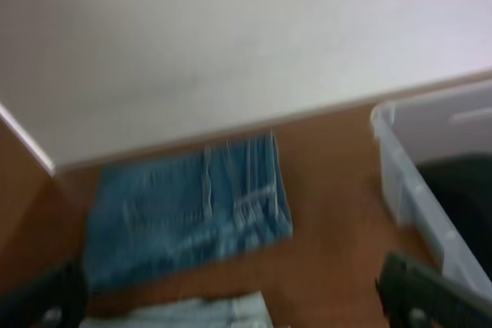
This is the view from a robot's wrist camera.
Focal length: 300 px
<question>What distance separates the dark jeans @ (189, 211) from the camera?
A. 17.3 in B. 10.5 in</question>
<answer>A</answer>
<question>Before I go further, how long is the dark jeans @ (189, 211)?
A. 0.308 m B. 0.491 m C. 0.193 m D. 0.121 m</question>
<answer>A</answer>
